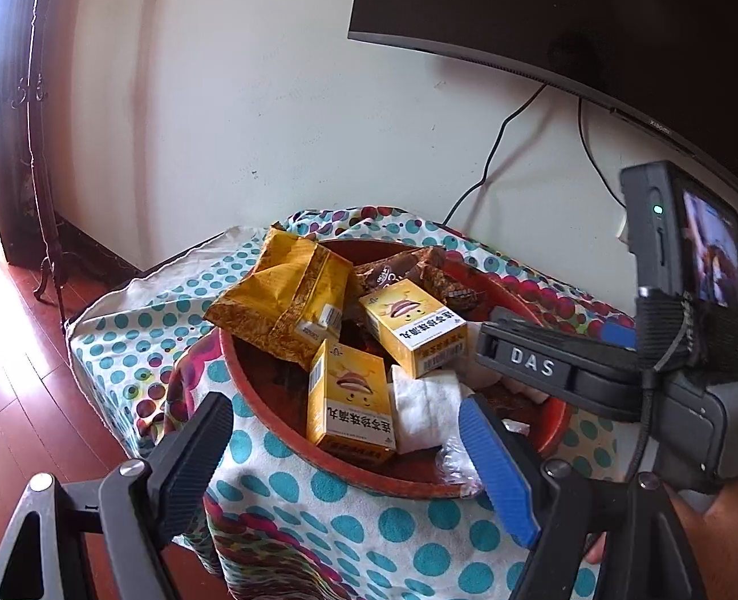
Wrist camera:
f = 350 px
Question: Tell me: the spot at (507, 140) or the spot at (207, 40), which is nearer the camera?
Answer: The spot at (507, 140).

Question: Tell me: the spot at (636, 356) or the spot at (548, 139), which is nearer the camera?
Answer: The spot at (636, 356).

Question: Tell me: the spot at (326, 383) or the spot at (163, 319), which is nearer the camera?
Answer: The spot at (326, 383).

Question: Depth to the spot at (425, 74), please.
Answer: 19.7 inches.

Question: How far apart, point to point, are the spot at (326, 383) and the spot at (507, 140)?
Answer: 19.3 inches.

